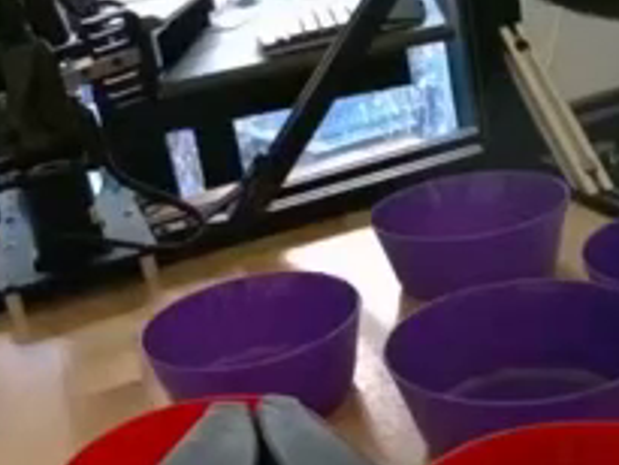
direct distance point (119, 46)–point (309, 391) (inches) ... 10.1
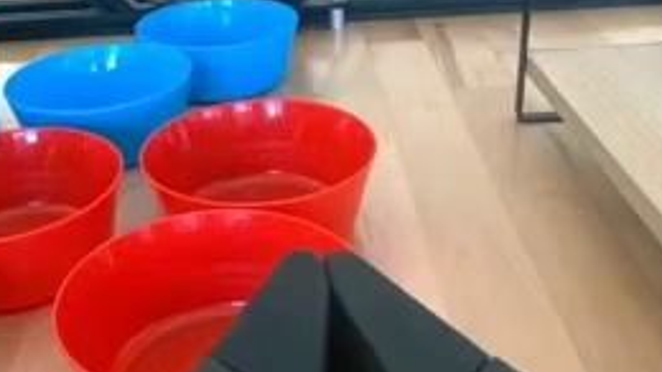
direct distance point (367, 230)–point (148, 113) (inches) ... 5.6
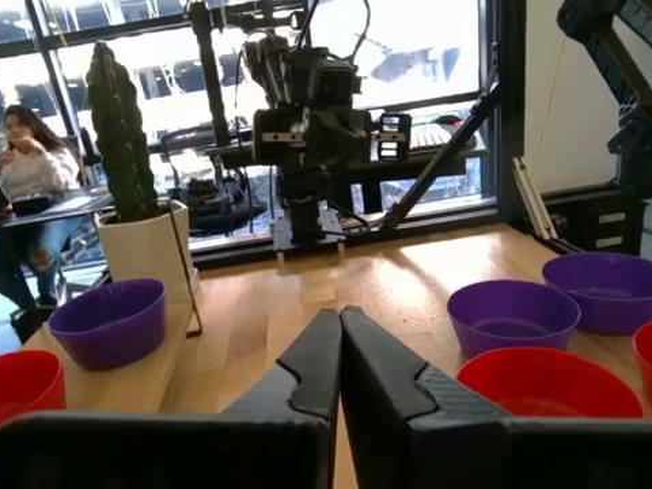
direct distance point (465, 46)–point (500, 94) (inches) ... 102.5
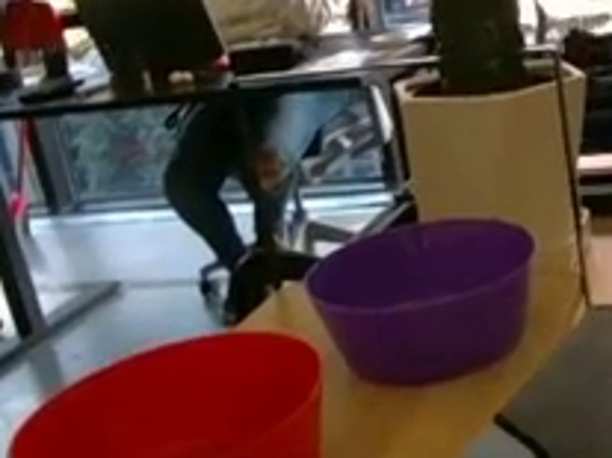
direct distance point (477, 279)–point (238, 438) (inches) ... 6.8
